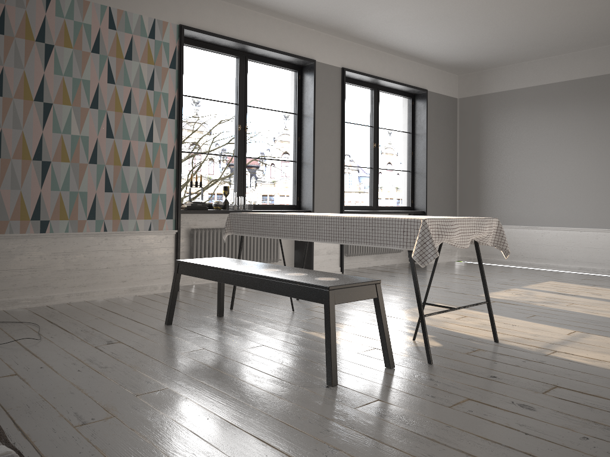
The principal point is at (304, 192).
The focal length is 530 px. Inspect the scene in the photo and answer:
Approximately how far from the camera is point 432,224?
114 inches

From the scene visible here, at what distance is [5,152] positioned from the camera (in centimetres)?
418

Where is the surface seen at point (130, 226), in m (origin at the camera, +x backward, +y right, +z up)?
(-4.86, -1.61, -0.31)

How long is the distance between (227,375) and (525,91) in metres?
6.69

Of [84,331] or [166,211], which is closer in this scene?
[84,331]

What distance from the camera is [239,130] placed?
19.4ft

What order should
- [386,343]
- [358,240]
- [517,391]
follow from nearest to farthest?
[517,391] < [386,343] < [358,240]

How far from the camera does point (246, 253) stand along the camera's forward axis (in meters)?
5.98

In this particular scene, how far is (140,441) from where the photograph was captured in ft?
6.13

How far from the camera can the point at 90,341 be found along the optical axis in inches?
127

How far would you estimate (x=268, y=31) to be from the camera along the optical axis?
5957 millimetres

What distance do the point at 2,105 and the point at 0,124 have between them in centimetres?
15

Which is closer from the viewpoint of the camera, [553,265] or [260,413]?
[260,413]

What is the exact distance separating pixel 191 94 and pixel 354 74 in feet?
115

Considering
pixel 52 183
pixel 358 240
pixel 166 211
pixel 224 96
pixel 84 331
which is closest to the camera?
pixel 358 240

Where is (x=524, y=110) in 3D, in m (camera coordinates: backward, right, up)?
(-7.72, 3.21, 1.20)

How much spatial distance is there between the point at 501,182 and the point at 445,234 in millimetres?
5497

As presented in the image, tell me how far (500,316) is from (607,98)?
4284 millimetres

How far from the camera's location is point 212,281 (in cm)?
574

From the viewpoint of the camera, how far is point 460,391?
2.41 m

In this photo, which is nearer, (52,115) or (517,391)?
(517,391)

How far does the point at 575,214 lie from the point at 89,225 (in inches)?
241

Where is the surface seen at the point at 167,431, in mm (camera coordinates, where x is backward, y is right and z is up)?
(-1956, -512, -889)
